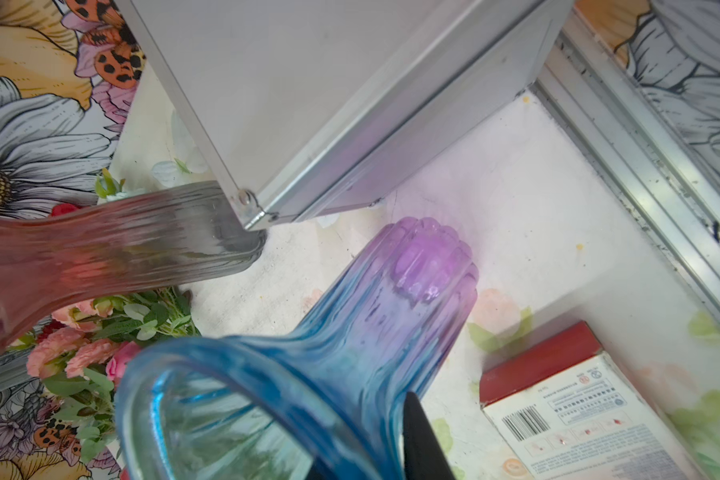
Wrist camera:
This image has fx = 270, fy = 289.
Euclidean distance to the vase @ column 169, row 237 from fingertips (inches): 9.6
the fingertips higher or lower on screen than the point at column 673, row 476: higher
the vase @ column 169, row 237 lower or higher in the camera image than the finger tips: higher
